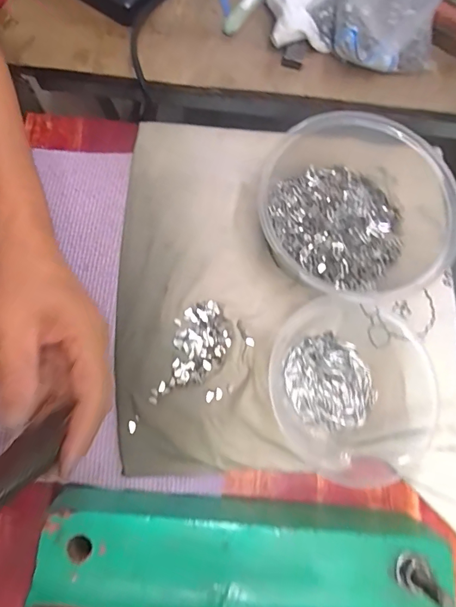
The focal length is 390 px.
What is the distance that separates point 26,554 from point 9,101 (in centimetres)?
32.9

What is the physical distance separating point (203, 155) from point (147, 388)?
21.0 centimetres

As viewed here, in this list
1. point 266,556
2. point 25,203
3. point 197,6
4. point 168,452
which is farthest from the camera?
point 197,6

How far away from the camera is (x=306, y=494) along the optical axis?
331mm

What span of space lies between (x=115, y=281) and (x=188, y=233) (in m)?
0.07

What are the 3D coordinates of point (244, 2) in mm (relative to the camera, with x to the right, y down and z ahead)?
(15, -281, 339)

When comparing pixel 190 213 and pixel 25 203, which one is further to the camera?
pixel 190 213

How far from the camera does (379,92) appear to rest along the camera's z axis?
13.27 inches

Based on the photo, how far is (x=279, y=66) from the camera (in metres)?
0.34

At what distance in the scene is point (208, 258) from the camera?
1.085 feet

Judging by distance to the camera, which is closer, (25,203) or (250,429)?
(25,203)

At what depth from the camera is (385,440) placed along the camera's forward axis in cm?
32.0

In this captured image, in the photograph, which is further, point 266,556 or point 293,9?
point 293,9

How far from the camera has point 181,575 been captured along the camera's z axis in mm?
254

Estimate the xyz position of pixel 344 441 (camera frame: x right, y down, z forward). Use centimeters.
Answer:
(8.7, 10.2, 32.2)

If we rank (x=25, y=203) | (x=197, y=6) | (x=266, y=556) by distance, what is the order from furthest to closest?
(x=197, y=6) > (x=266, y=556) > (x=25, y=203)

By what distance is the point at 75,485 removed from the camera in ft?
0.99

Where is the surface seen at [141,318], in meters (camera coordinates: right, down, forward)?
(-0.071, 0.010, 0.321)

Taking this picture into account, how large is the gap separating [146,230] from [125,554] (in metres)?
0.23

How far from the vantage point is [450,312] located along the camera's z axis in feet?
1.17

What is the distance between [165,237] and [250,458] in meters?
0.18

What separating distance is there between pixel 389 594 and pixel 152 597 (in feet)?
0.46

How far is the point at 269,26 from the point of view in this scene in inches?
13.52
